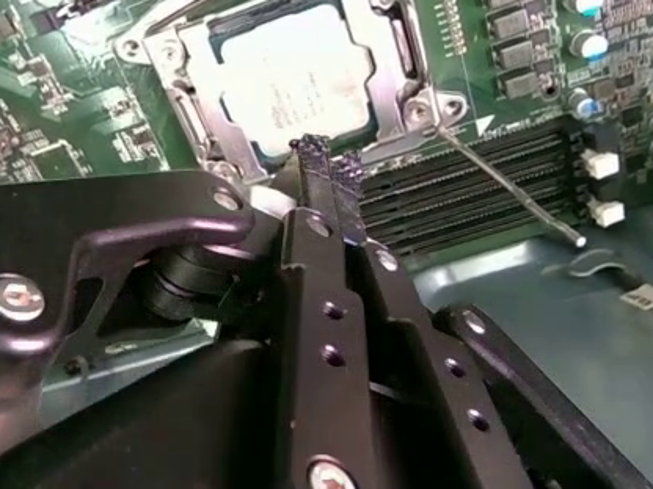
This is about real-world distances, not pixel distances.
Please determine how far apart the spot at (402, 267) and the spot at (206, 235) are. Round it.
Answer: roughly 0.04 m
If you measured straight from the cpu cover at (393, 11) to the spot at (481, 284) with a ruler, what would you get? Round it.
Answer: roughly 0.11 m
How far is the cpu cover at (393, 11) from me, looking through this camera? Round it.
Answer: roughly 0.20 m
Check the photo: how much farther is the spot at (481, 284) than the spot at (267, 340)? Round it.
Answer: roughly 0.15 m
